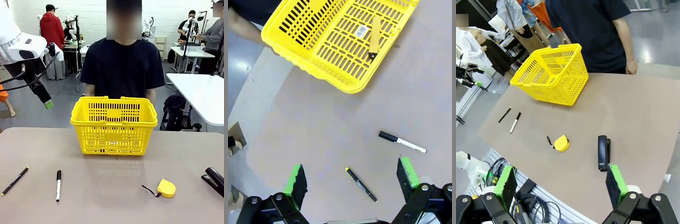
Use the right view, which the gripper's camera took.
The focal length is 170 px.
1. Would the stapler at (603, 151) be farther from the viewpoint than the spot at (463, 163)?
No.
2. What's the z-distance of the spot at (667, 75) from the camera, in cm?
The camera is separated from the spot at (667, 75) by 169.9 centimeters.
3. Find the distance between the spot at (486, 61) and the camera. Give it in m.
The distance between the lens and the spot at (486, 61) is 2.147 meters.
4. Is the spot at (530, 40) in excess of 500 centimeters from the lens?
No.
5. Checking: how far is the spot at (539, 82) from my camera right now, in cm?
From the viewpoint of this photo, the spot at (539, 82) is 96.3 centimeters away.
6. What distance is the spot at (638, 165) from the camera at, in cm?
The camera sees the spot at (638, 165) at a depth of 48.8 centimeters.
